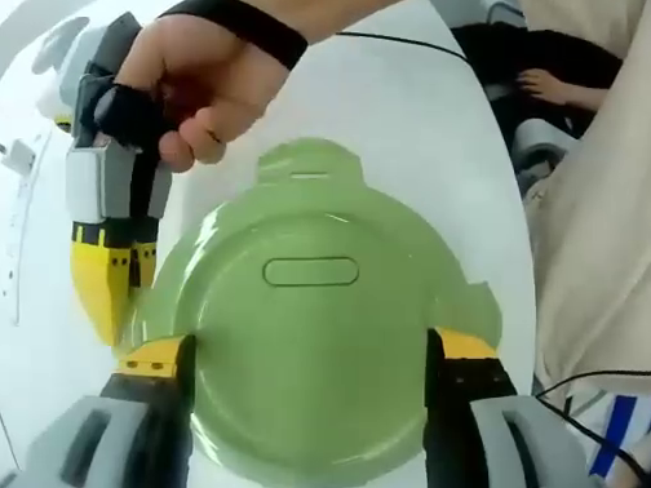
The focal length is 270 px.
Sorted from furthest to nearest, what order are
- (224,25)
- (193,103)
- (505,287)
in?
(505,287)
(193,103)
(224,25)

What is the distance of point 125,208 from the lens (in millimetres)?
103

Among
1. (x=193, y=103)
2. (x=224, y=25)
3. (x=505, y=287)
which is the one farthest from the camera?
(x=505, y=287)

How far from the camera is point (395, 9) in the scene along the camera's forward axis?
27.1cm

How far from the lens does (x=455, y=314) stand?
0.385ft

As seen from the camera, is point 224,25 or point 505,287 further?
point 505,287

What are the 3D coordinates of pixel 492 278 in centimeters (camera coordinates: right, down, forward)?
(14.6, 3.1, 20.4)

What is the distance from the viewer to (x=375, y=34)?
25.4 cm

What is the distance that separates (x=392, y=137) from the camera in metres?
0.223

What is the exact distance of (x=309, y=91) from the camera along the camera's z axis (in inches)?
8.97

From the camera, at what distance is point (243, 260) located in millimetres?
117

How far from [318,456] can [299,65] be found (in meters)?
0.315

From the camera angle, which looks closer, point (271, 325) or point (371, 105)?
point (271, 325)

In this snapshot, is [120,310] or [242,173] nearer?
[120,310]

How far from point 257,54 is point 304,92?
0.400 ft

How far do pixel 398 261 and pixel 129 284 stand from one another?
0.136m

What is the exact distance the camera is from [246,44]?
10.7 cm

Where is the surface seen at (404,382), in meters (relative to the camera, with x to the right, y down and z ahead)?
(0.038, 0.065, 0.112)

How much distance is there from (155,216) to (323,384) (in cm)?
12.6

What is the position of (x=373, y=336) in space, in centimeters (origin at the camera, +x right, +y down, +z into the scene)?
(2.2, 4.2, 11.7)

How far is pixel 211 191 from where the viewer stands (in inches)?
7.99

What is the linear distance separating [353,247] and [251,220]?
0.149 ft
